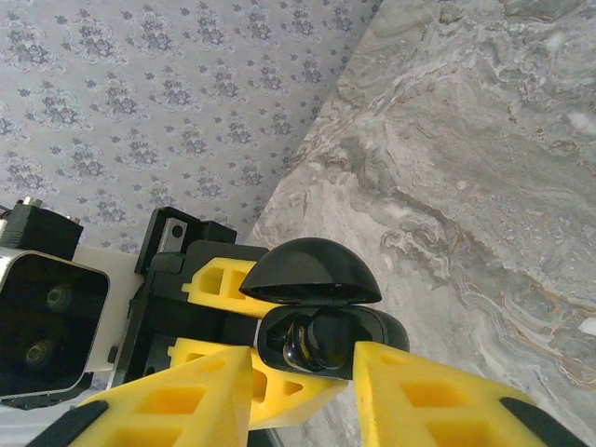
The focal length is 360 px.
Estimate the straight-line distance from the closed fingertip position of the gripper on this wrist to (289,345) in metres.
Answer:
0.01

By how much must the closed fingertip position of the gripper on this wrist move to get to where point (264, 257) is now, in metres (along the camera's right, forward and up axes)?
(-0.012, 0.019, 0.025)

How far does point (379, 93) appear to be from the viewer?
56.3cm

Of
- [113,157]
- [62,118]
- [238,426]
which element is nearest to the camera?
[238,426]

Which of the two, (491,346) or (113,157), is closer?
(491,346)

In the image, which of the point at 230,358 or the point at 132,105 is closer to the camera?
the point at 230,358

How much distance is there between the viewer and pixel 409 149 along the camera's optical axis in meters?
0.47

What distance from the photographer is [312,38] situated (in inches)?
26.95

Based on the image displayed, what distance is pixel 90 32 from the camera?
1.742 feet

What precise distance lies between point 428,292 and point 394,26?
46.8cm

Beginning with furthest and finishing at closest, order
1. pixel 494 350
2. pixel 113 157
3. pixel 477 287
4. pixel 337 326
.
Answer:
pixel 113 157 > pixel 477 287 > pixel 494 350 > pixel 337 326

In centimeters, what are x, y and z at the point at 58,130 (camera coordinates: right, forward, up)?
(-37.0, 55.2, 14.3)

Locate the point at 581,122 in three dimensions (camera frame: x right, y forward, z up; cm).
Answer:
(25.1, 32.0, 9.0)

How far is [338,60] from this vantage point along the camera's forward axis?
722mm

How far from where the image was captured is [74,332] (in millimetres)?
146

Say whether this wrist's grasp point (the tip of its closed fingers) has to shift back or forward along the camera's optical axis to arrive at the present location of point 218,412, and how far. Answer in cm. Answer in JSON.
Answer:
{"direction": "back", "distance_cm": 3.2}

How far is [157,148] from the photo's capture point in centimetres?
62.6

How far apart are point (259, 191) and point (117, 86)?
30.7 cm

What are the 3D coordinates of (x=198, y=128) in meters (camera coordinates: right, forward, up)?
(-0.179, 0.646, 0.169)

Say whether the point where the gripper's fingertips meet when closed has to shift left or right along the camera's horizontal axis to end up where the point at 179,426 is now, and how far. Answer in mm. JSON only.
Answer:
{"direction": "left", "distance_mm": 20}

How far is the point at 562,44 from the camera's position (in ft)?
1.20

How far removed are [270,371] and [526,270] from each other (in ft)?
0.89

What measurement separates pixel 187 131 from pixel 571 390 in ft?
2.02

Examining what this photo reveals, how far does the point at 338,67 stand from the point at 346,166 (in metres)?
0.29

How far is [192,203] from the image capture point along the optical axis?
68.6 cm

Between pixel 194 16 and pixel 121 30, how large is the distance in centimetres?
11.4

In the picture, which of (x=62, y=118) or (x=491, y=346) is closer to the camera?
(x=491, y=346)
